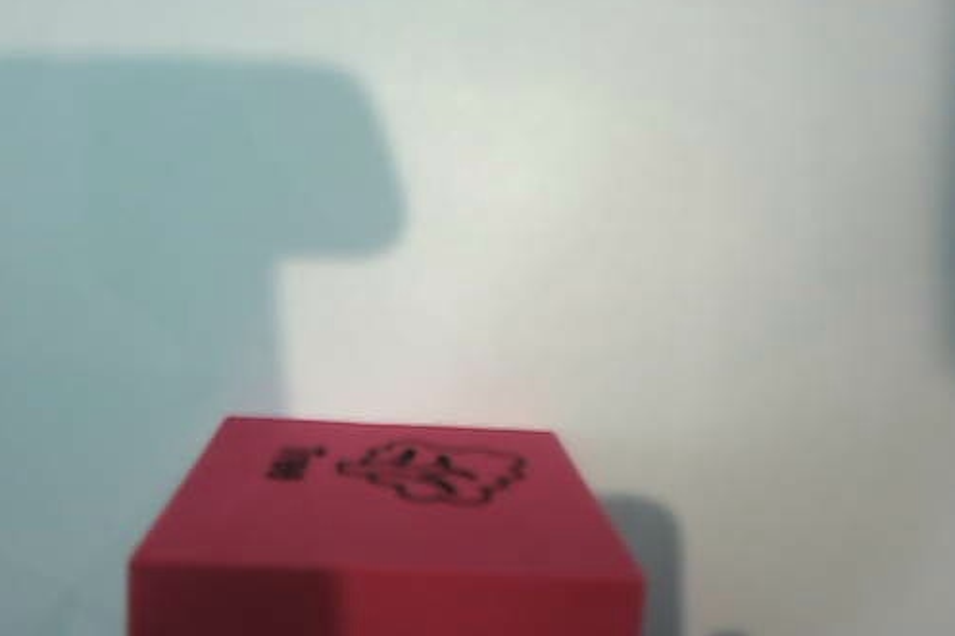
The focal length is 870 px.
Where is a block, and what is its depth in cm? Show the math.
Position in the image: (373, 608)
Opposite edges: (129, 605), (642, 605)
Size in the image = 642 - 129 = 513 px
Actual size ≈ 5.0 cm
Distance from the camera = focal length × actual size / size in the image = 870 × 5.0 / 513 = 8.5 cm
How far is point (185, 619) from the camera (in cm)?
8.5
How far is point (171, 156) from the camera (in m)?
0.13
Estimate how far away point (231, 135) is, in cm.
12.6
